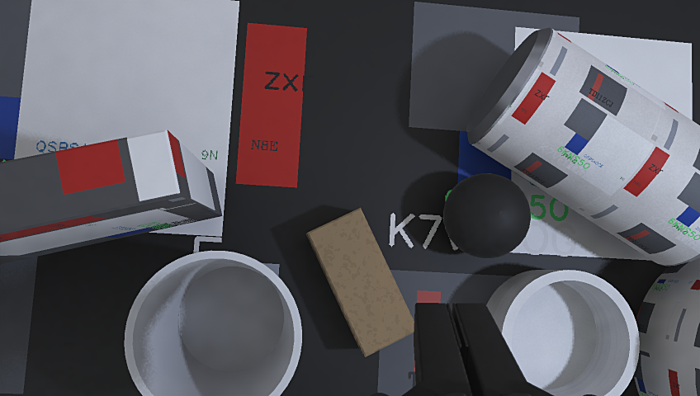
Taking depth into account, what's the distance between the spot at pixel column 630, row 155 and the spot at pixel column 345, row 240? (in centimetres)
13.4cm
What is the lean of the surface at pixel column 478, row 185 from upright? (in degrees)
39°
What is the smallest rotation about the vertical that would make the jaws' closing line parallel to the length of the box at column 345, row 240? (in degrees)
64°
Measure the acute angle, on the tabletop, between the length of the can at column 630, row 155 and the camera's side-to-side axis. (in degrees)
32°
